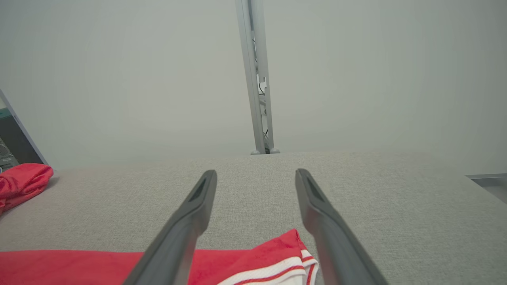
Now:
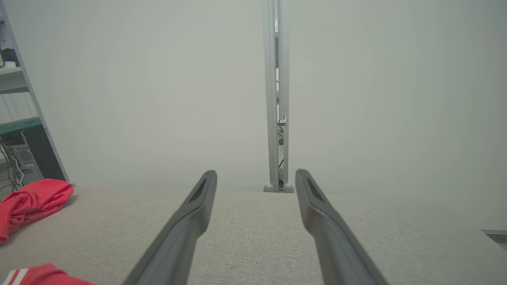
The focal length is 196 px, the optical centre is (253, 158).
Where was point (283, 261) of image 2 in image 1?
[267, 208]
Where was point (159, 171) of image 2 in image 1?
[142, 148]
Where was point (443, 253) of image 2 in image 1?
[417, 188]
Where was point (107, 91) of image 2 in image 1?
[73, 67]
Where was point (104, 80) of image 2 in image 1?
[67, 55]
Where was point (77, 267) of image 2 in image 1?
[65, 238]
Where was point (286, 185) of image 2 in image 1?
[273, 150]
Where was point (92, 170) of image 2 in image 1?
[72, 155]
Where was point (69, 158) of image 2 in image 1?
[46, 145]
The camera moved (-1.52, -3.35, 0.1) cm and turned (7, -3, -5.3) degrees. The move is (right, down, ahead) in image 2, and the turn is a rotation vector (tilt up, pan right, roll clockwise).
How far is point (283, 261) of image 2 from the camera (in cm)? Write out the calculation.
In image 1: (267, 208)
Lens distortion: small
Corrected for the turn = (267, 208) rotated by (-7, 3, 5.3) degrees = (272, 236)
Disparity in y = 236 − 261 = -25 px
Pixels from centre = 236 − 158 = 78 px
Depth = (focal length × move down − pixels from centre × move ahead) / disparity = (196 × (-3.35) − 78 × 0.1) / (-25) = (-656.6 − 7.8) / (-25) = -664.4 / (-25) = 26.6 cm
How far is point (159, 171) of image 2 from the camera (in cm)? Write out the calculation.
In image 1: (142, 148)
Lens distortion: small
Corrected for the turn = (142, 148) rotated by (-7, 3, 5.3) degrees = (156, 162)
Disparity in y = 162 − 171 = -9 px, too small to triangulate
Depth by eye ≈ 81.4 cm
